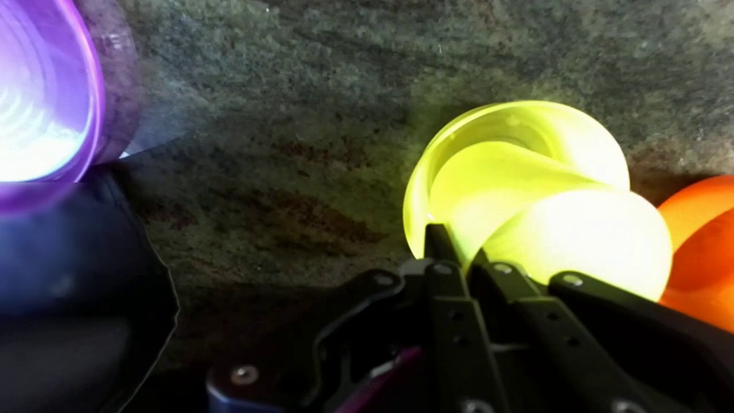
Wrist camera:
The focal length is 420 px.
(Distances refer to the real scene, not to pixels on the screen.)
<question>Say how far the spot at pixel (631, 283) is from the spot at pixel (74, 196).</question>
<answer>31.4 centimeters</answer>
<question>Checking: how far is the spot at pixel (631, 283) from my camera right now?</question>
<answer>15.6 centimeters</answer>
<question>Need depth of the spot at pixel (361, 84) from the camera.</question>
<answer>24.6 centimeters</answer>
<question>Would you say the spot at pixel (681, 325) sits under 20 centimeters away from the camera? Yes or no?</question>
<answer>yes</answer>
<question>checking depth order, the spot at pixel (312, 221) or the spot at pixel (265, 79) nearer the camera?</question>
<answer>the spot at pixel (265, 79)</answer>
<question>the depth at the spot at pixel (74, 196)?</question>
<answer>27.4 centimeters</answer>
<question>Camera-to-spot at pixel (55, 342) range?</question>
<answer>26.6 centimeters</answer>
